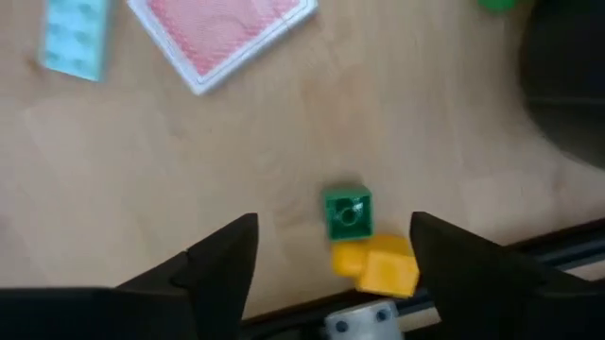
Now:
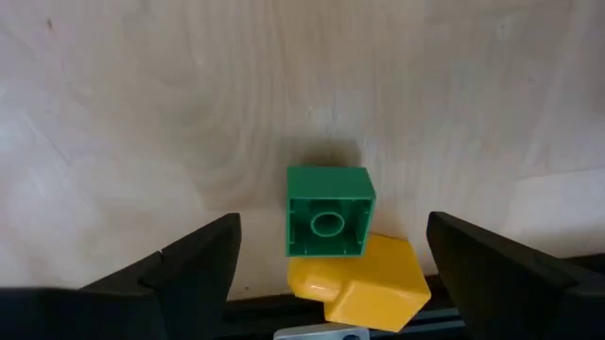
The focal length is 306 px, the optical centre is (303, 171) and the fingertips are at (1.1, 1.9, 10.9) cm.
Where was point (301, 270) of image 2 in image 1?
[338, 253]
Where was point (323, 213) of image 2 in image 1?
[345, 209]
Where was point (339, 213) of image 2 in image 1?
[353, 207]
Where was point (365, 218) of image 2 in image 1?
[369, 209]
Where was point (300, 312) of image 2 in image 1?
[342, 300]
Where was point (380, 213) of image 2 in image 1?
[383, 219]
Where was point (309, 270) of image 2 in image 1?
[343, 252]
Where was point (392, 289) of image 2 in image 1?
[395, 256]
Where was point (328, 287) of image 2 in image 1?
[355, 262]
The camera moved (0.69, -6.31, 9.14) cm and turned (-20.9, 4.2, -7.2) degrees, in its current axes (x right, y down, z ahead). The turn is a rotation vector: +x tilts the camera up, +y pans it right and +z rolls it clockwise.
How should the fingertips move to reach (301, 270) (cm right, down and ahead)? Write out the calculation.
In image 1: (338, 253)
Lens distortion: small
With the camera's turn undone = (338, 253) rotated by (20.9, -4.2, 7.2) degrees = (311, 142)
Shift in y = 142 − 270 = -128 px
Pixels from centre = 142 − 171 = -29 px
Depth = (focal length × move down − pixels from centre × move ahead) ÷ shift = (306 × (-6.31) − (-29) × 9.14) ÷ (-128) = (-1930.86 − (-265.06)) ÷ (-128) = -1665.8 ÷ (-128) = 13.0 cm
Right of the camera = (x − centre x) × depth ÷ focal length = (301 − 303) × 13.0 ÷ 306 = -0.1 cm
Down from the camera = (y − centre y) × depth ÷ focal length = (270 − 171) × 13.0 ÷ 306 = 4.2 cm
From the fingertips = (right, down, depth) − fingertips = (-0.1, 4.2, 13.0) − (1.1, 1.9, 10.9) = (-1.2, 2.3, 2.1) cm
Between the fingers? no
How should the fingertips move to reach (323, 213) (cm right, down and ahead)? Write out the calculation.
In image 1: (345, 209)
Lens distortion: small
With the camera's turn undone = (345, 209) rotated by (20.9, -4.2, 7.2) degrees = (325, 100)
Shift in y = 100 − 213 = -113 px
Pixels from centre = 100 − 171 = -71 px
Depth = (focal length × move down − pixels from centre × move ahead) ÷ shift = (306 × (-6.31) − (-71) × 9.14) ÷ (-113) = (-1930.86 − (-648.94)) ÷ (-113) = -1281.92 ÷ (-113) = 11.3 cm
Right of the camera = (x − centre x) × depth ÷ focal length = (323 − 303) × 11.3 ÷ 306 = 0.7 cm
Down from the camera = (y − centre y) × depth ÷ focal length = (213 − 171) × 11.3 ÷ 306 = 1.6 cm
From the fingertips = (right, down, depth) − fingertips = (0.7, 1.6, 11.3) − (1.1, 1.9, 10.9) = (-0.4, -0.3, 0.4) cm
Between the fingers? yes
